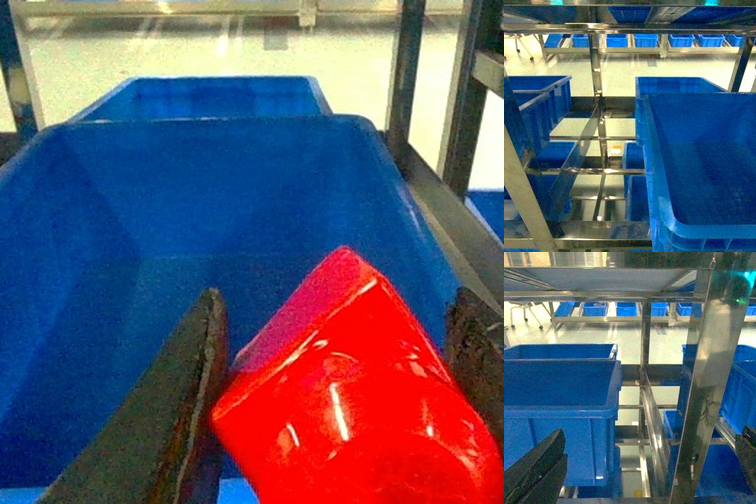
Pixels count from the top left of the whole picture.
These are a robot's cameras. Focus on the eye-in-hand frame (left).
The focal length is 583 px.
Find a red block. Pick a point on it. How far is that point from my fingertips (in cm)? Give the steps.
Where the fingertips would meet: pixel (339, 310), depth ≈ 10.1 cm
Red block: pixel (358, 401), depth ≈ 7.2 cm
Ahead = object depth − fingertip depth = 7.2 − 10.1 = -2.9 cm
Right of the fingertips ≈ 0.0 cm
Down from the fingertips ≈ 0.5 cm
Straight-line distance = √(ahead² + right² + down²) = √((-2.9)² + 0.0² + 0.5²) = 2.9 cm
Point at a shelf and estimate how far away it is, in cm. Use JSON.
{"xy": [452, 109], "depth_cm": 100.4}
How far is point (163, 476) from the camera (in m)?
0.06
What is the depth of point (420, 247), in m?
0.37
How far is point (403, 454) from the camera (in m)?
0.07
